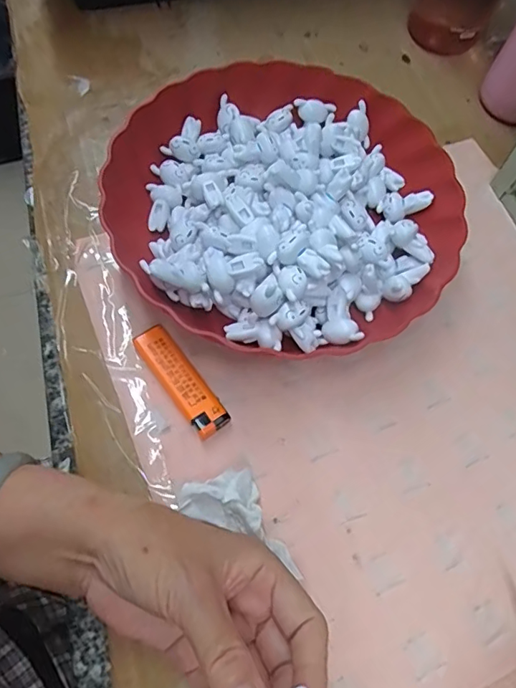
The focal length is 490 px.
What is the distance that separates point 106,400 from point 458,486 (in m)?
0.23

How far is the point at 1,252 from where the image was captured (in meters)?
1.17

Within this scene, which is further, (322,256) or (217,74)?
(217,74)

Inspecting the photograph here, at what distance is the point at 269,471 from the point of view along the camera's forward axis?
1.012ft

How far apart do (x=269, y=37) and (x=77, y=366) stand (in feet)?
1.25

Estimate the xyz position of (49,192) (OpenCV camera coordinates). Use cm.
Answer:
(-16.3, -11.9, 38.7)

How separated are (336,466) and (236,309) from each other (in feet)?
0.40

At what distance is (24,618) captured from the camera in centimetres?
33.8

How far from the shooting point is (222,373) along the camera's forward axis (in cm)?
33.1

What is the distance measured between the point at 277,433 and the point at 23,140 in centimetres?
32.0

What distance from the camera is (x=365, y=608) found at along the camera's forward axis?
0.921 ft

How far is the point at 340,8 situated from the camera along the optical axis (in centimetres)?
51.6

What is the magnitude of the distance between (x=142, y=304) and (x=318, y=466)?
0.16m

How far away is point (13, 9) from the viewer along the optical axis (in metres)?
0.47

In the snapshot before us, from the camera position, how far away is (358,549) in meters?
0.29

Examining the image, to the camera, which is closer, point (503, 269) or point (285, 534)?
point (285, 534)

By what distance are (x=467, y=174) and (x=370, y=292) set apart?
0.559 ft

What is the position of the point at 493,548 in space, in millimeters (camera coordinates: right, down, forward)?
(142, 124, 300)

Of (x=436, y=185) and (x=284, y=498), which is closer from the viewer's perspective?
(x=284, y=498)

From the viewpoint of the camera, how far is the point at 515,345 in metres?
0.36

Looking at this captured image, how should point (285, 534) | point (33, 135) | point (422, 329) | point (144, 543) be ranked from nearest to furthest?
point (144, 543) → point (285, 534) → point (422, 329) → point (33, 135)

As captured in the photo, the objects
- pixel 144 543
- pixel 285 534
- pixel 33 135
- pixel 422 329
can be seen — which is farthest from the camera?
pixel 33 135

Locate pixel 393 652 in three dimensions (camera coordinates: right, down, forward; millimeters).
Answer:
(75, 170, 273)
